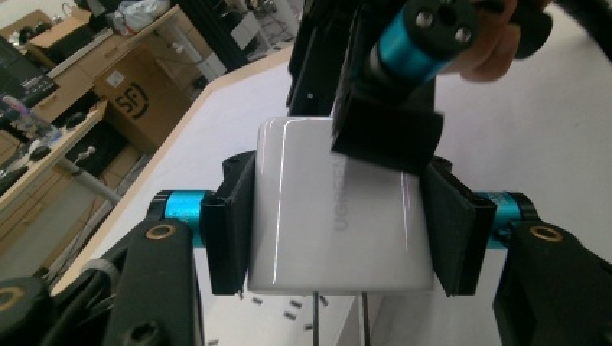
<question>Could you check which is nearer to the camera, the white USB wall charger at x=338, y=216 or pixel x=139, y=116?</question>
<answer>white USB wall charger at x=338, y=216</answer>
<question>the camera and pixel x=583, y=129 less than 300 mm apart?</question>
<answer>Yes</answer>
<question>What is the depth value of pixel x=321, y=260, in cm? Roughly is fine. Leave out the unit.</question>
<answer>9</answer>
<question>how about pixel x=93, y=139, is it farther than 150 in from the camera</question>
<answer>No</answer>
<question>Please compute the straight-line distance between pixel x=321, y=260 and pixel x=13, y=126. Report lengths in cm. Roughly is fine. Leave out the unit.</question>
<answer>179</answer>
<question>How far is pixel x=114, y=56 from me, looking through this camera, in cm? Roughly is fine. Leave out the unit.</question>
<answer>216</answer>
